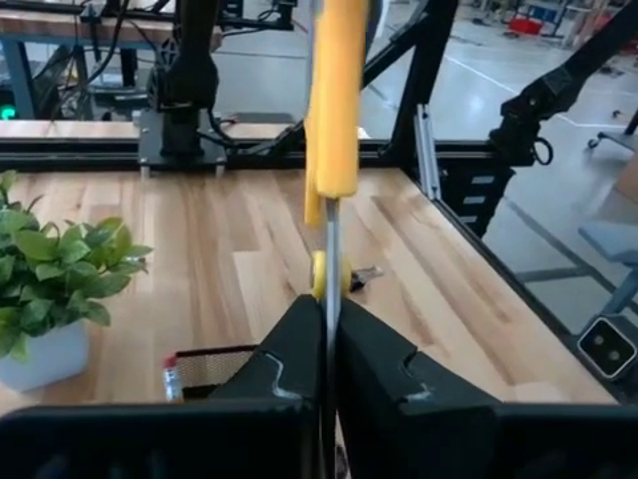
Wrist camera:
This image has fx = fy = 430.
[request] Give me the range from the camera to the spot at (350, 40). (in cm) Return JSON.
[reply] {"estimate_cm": 8.5}
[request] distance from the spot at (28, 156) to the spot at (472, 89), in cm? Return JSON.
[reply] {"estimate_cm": 413.6}
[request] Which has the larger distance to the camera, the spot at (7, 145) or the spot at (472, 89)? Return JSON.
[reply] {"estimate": "spot at (472, 89)"}
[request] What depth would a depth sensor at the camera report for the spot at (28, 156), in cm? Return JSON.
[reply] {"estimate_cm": 57.2}
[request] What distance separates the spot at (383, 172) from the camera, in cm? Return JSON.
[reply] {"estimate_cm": 72.8}
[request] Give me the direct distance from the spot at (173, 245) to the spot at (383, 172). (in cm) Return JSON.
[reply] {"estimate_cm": 38.3}
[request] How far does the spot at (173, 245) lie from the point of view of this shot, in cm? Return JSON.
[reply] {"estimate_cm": 48.9}
